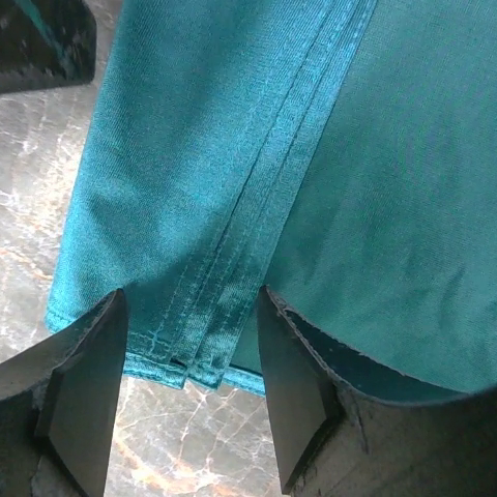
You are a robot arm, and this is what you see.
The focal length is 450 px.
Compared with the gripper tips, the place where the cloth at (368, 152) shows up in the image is higher.
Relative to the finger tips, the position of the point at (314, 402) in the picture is lower.
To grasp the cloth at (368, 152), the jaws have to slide right.
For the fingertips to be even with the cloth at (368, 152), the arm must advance 3.1 cm.
